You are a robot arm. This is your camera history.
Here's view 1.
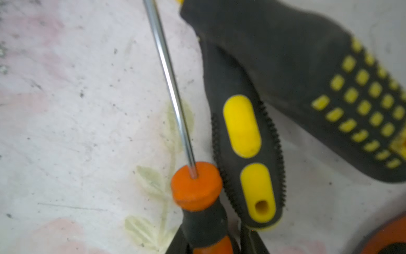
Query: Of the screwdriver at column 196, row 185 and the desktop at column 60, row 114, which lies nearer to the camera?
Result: screwdriver
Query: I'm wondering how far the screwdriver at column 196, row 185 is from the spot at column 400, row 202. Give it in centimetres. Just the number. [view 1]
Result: 11
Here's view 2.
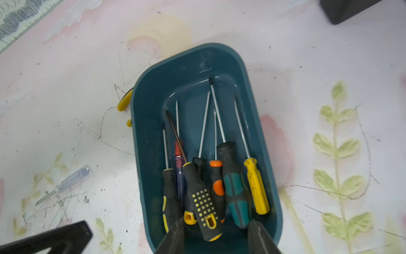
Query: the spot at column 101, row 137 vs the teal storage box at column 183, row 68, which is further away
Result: spot at column 101, row 137
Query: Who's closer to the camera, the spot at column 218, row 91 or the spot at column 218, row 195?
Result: spot at column 218, row 195
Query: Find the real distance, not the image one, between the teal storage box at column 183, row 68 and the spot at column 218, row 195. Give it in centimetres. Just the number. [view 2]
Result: 17
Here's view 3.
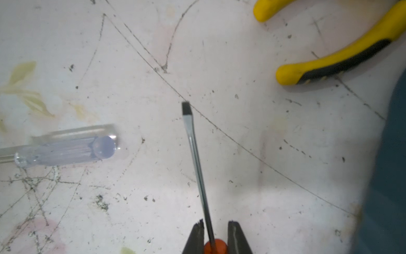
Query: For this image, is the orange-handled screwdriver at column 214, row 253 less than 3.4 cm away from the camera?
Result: No
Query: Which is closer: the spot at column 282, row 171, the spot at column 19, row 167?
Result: spot at column 282, row 171
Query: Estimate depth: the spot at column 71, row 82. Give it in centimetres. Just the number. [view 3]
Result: 14
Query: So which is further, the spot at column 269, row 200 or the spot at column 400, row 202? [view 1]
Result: spot at column 400, row 202
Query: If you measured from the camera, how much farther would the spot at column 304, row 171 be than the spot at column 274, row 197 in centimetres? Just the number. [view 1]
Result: 2
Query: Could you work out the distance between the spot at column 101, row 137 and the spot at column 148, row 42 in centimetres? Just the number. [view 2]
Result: 19
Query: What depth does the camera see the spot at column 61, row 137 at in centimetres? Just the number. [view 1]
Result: 9
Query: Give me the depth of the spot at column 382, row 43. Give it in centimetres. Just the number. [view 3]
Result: 9
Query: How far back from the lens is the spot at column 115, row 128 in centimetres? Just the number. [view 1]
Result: 9
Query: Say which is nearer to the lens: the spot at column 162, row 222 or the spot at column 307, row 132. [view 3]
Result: spot at column 307, row 132
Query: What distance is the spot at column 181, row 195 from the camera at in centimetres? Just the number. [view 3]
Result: 14
